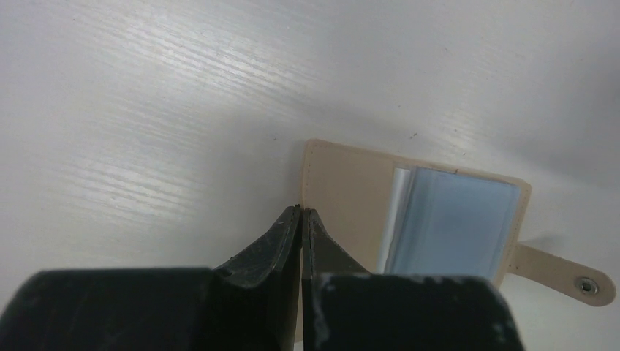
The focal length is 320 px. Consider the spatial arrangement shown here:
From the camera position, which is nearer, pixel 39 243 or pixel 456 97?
pixel 39 243

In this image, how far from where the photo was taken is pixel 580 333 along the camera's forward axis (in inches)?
9.61

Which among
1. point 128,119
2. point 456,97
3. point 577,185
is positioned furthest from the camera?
point 577,185

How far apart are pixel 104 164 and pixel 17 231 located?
51 mm

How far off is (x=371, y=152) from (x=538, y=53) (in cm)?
12.1

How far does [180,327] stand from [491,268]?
8.92 inches

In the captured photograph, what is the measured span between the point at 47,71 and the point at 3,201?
64 millimetres

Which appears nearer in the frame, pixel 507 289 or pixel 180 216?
pixel 180 216

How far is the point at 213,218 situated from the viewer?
0.549ft

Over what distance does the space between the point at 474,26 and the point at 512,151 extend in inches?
3.15

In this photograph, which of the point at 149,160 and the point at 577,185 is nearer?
the point at 149,160

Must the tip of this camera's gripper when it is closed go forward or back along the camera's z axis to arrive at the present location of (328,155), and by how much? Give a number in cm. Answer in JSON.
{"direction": "forward", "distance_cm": 1.9}

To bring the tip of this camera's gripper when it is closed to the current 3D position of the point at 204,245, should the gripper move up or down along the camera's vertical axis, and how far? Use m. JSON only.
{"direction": "down", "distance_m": 0.019}

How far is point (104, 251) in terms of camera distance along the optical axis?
0.521 ft

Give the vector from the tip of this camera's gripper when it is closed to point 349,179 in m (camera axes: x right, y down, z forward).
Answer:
(0.024, -0.016, 0.022)

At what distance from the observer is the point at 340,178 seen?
170 millimetres

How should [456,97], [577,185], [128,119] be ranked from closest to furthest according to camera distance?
[128,119], [456,97], [577,185]

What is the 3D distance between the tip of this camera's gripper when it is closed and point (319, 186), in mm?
24

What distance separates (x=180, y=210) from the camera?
16.3cm

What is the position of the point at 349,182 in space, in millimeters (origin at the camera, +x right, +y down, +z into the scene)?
(19, 2, 172)

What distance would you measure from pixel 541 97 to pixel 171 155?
0.721ft

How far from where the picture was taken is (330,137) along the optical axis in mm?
172

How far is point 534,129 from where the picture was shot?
199 mm

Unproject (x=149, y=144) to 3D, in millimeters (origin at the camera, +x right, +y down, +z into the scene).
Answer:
(-80, -17, 154)

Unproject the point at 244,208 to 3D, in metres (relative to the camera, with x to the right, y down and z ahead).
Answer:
(-0.037, 0.015, 0.170)

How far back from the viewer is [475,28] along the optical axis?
17.8cm

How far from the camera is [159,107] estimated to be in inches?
5.97
